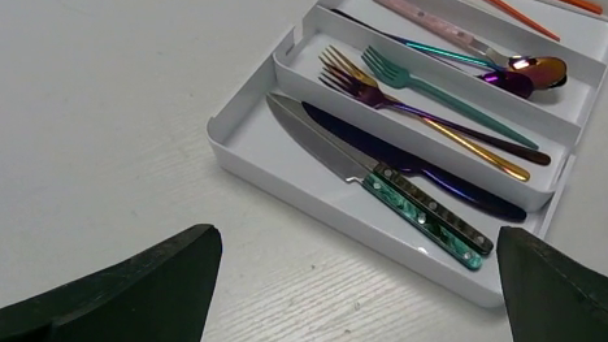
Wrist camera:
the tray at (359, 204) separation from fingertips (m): 0.27
